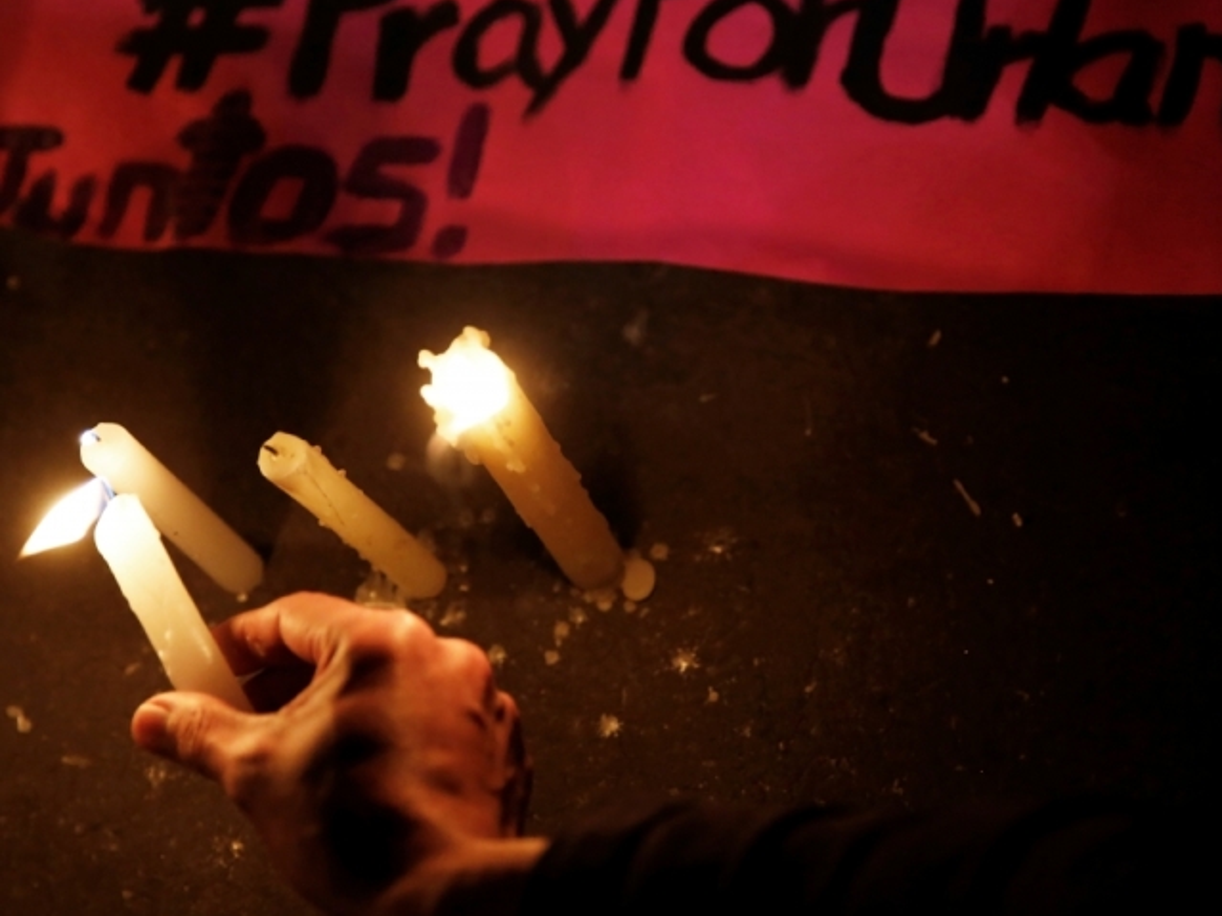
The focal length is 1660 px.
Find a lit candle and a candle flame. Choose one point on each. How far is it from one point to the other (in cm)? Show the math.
Lit candle: pixel (519, 456), depth ≈ 69.2 cm
Candle flame: pixel (465, 383), depth ≈ 66.1 cm
Difference across the image ≈ 3.5 cm
Depth difference = 69.2 − 66.1 = 3.1 cm
Total distance = √(difference across the image² + depth difference²) = √(3.5² + 3.1²) = 4.7 cm
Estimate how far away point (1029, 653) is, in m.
0.78
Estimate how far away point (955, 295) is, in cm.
86.4
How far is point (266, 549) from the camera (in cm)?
84.0
